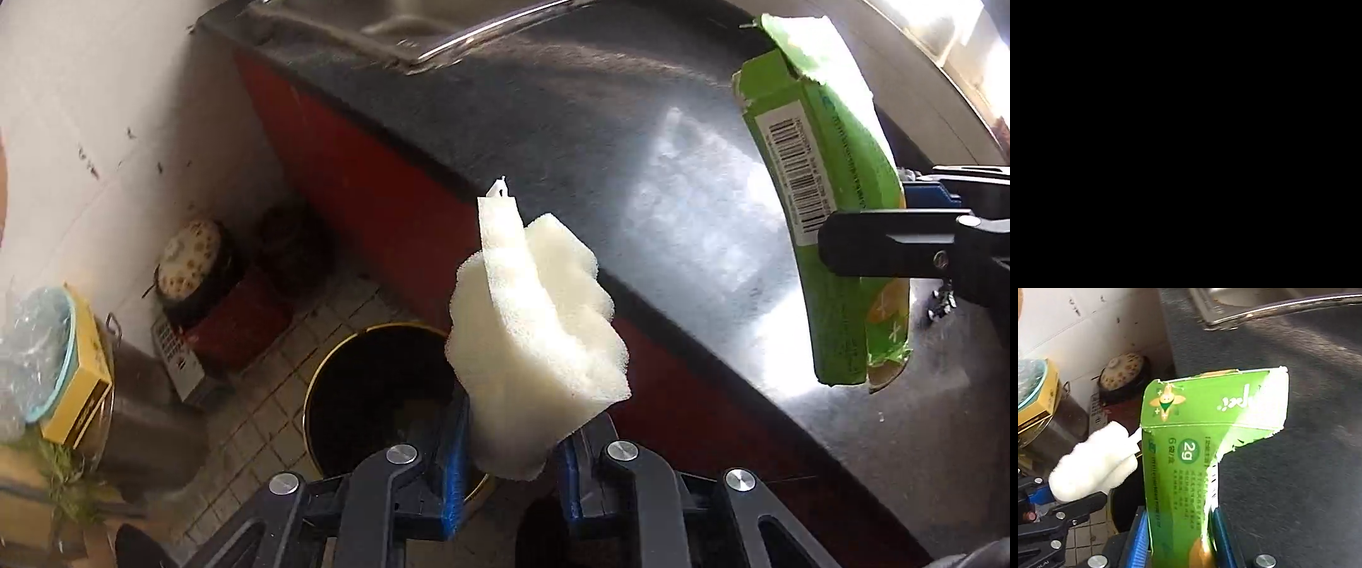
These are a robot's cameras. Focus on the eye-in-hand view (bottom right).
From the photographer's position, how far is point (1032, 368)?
88.8 cm

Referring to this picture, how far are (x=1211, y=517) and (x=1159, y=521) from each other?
0.024 meters

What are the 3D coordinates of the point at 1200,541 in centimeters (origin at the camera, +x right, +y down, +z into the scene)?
(0.4, 4.5, 9.4)

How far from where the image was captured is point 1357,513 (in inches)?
7.34

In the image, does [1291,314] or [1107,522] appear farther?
[1107,522]

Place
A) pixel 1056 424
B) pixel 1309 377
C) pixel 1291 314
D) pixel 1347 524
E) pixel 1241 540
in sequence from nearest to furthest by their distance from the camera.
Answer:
pixel 1241 540
pixel 1347 524
pixel 1309 377
pixel 1291 314
pixel 1056 424

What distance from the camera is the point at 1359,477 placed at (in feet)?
0.665

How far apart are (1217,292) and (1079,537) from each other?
1197 millimetres

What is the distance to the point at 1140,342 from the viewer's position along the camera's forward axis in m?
1.143

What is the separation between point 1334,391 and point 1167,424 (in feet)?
0.790

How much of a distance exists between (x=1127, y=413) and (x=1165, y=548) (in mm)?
1060

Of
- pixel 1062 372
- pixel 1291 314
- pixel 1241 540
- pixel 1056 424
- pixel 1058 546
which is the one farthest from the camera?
pixel 1062 372

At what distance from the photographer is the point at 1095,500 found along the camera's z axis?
0.603ft

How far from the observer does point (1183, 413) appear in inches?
3.90

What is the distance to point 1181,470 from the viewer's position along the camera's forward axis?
0.316ft

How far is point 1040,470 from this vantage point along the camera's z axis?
1.294 metres

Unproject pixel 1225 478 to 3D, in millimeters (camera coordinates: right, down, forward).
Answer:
(35, 49, 243)

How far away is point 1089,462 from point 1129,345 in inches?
42.53

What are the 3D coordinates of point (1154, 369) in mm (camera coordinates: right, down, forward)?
(-175, -301, 1250)

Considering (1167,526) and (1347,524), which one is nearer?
(1167,526)

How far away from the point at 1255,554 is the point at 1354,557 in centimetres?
16.6

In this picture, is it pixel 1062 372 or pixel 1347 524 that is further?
pixel 1062 372

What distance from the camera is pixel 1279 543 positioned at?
0.196 metres
